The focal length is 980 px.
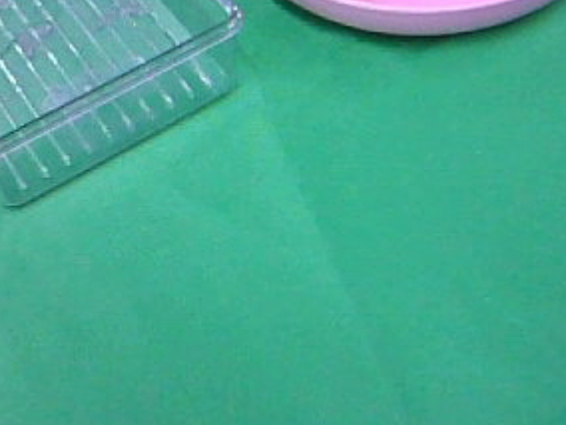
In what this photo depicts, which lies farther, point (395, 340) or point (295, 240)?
point (295, 240)

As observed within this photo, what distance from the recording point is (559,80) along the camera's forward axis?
18.06 inches

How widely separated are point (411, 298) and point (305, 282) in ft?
0.141

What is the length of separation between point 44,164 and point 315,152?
12.0 cm

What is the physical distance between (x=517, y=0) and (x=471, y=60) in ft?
0.117

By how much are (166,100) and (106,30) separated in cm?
7.6

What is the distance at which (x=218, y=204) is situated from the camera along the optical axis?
0.433 m

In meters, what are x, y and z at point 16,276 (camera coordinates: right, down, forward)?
(-0.112, 0.026, 0.420)

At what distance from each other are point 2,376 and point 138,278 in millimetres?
64

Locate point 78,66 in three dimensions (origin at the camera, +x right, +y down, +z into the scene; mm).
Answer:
(-101, -72, 482)

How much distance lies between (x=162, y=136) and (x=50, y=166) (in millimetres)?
55

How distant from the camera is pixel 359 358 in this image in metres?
0.390

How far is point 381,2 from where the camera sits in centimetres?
48.5

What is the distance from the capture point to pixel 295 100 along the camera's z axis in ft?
1.519

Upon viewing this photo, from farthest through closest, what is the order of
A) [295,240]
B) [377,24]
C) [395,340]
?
[377,24], [295,240], [395,340]

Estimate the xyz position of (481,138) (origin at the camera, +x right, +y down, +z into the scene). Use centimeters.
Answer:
(9.0, -3.3, 44.4)

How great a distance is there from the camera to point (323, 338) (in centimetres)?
39.6

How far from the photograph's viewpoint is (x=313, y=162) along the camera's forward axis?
0.442 metres

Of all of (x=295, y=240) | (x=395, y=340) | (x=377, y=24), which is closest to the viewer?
(x=395, y=340)

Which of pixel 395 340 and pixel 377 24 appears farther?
pixel 377 24

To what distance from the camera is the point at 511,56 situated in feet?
1.539

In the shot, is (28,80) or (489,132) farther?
(28,80)

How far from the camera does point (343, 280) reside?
0.409 meters
